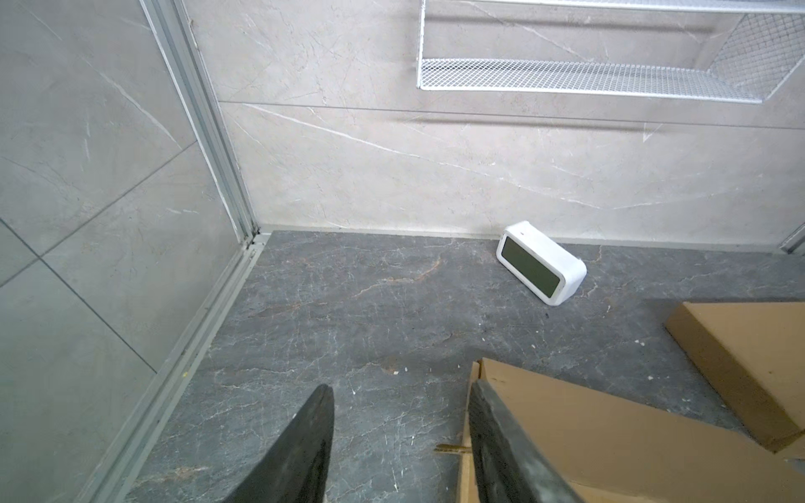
Q1. Would moving the gripper 70 mm in its pointing direction leave it still before the box @ (650, 439)?
A1. yes

Q2. Lateral offset direction of the box @ (650, 439) relative to the TCP: left or right? Tell me briefly.
A2. Easy: right.

